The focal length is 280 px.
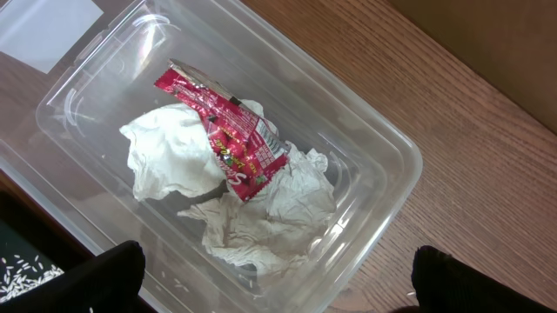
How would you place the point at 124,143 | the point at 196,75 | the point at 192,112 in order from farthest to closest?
the point at 124,143, the point at 192,112, the point at 196,75

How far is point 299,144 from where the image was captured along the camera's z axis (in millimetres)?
288

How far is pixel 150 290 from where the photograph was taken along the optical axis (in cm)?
27.5

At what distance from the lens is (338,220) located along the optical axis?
0.279 metres

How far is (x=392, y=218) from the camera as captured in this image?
0.587 ft

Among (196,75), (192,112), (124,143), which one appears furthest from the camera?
(124,143)

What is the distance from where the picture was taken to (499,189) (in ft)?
0.932

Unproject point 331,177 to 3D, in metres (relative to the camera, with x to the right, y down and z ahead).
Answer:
(0.051, 0.020, 0.281)

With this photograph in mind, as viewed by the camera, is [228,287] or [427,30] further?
[427,30]

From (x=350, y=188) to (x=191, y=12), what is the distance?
0.247 meters

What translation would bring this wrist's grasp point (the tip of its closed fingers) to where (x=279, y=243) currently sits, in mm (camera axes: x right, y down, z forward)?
(1, 44, 162)

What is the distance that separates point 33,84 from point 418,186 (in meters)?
0.412

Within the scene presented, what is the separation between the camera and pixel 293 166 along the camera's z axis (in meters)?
0.264

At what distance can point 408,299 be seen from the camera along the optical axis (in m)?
0.274

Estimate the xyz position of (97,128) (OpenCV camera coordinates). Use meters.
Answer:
(-0.187, -0.030, 0.289)

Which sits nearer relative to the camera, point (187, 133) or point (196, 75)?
point (196, 75)

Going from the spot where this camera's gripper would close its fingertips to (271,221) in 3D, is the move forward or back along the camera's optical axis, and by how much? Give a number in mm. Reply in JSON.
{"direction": "forward", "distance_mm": 165}

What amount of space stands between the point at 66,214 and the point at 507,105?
1.521 ft

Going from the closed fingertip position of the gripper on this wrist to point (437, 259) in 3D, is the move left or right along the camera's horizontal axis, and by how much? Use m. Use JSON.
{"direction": "right", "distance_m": 0.047}

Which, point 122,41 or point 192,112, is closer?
point 192,112

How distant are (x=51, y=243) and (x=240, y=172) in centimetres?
19.6

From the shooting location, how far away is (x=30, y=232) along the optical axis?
10.40 inches

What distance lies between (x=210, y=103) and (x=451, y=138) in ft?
0.797

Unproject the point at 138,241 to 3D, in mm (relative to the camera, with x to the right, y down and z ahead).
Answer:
(-140, 83, 280)

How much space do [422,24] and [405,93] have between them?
0.256ft

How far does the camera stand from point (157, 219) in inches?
11.06

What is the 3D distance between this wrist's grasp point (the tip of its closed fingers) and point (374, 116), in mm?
122
